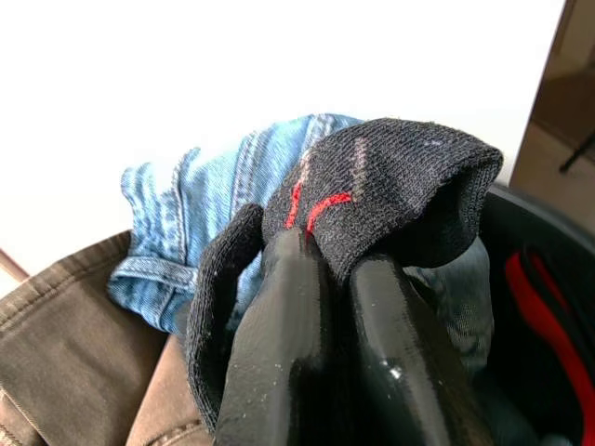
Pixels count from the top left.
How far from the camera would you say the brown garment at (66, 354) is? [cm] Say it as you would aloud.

Nineteen centimetres.

